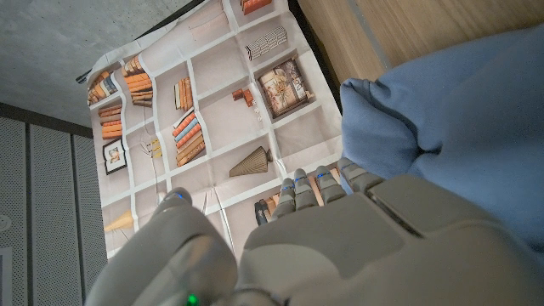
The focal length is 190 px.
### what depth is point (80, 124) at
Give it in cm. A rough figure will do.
Approximately 143 cm

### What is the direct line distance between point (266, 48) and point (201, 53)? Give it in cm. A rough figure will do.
Approximately 26 cm

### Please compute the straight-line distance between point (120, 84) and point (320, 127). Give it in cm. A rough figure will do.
Approximately 78 cm

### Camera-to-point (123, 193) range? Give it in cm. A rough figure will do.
Approximately 65 cm

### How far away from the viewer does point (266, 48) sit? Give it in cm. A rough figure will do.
Approximately 61 cm

